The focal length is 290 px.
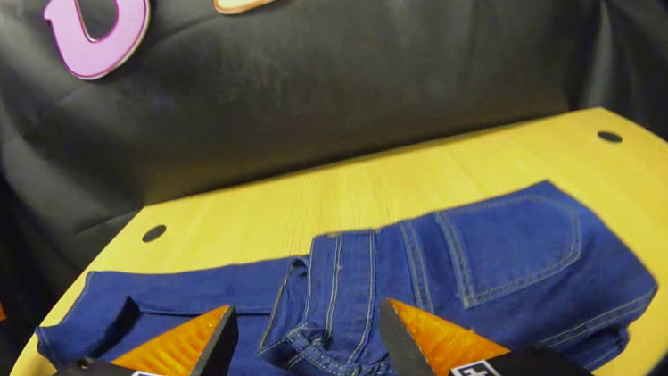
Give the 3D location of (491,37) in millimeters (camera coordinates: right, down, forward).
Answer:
(271, -278, 358)

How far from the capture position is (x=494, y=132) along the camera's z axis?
1.628ft

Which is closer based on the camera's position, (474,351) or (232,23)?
(474,351)

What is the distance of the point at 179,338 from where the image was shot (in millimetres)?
98

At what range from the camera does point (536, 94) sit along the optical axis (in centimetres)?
41.3

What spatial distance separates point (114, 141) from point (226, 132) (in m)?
0.242

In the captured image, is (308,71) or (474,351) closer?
(474,351)

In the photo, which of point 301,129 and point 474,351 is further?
point 301,129

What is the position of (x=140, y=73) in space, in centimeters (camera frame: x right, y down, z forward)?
(-31.8, -22.0, 35.9)

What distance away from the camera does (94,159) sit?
1.425 ft

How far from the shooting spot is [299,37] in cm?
36.4

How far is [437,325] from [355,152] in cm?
41.5

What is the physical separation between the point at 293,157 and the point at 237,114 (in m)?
0.128

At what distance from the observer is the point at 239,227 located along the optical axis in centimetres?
44.0

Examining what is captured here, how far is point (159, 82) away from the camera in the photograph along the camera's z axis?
0.376 metres

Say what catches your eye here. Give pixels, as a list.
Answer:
- waist [312, 344]
- back pocket [509, 242]

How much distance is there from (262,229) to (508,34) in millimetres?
561

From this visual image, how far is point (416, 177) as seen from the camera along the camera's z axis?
1.493 ft
